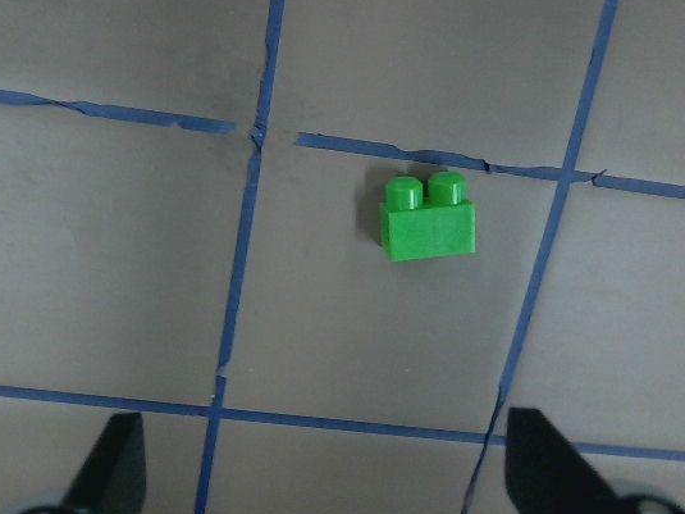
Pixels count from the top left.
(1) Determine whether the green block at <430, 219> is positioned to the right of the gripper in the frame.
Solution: Yes.
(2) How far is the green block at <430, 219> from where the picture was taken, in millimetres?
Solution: 429 mm.
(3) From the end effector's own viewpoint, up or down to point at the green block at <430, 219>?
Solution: Up.
